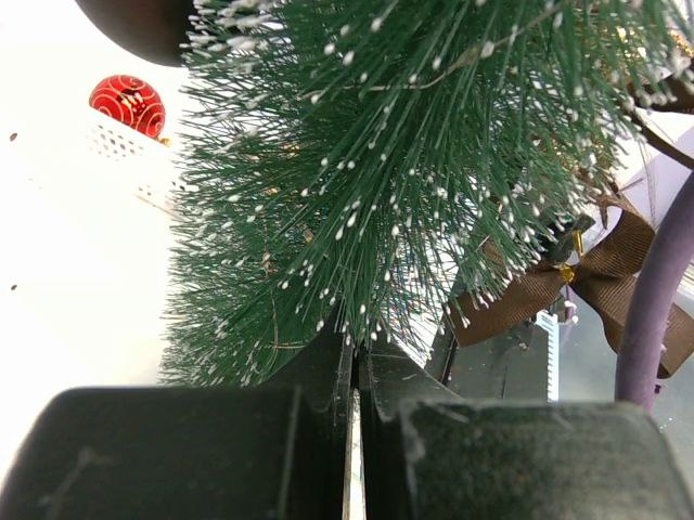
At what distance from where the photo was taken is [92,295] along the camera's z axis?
0.358 meters

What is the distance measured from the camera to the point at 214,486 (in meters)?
0.029

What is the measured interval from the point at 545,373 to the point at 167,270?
432mm

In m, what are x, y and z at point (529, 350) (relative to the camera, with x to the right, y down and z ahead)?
(0.215, 0.109, 0.512)

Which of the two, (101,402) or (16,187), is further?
(16,187)

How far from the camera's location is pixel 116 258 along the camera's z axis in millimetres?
393

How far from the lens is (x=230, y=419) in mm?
32

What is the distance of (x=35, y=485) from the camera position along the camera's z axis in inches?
1.17

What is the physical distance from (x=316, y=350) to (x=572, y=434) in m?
0.072

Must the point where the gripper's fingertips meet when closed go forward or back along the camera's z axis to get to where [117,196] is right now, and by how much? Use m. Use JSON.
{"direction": "forward", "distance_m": 0.296}

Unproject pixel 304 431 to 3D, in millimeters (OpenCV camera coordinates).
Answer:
(-5, 16, 40)

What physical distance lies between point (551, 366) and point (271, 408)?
54.7 centimetres

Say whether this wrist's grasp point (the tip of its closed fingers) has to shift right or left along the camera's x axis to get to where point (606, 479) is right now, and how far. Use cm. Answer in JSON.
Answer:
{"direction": "right", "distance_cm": 1.7}

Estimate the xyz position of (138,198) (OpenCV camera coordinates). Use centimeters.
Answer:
(-23.2, -6.7, 45.5)

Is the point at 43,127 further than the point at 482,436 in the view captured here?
Yes

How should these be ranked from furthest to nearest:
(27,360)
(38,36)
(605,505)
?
(38,36)
(27,360)
(605,505)

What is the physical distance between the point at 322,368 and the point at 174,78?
697 mm

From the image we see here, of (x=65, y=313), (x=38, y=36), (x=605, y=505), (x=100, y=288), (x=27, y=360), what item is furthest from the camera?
(x=38, y=36)

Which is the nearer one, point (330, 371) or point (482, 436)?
point (482, 436)

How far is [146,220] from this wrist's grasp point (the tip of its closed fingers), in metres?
0.365

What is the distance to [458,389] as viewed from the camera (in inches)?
17.17

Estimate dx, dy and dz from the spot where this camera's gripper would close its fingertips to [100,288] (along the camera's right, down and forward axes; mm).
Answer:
(-220, 5, 216)

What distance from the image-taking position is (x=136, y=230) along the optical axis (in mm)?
424

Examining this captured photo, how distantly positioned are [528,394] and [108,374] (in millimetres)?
408

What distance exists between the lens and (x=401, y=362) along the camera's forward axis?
9.2 centimetres

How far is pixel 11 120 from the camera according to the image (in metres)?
0.463

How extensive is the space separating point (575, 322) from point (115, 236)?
59.1cm
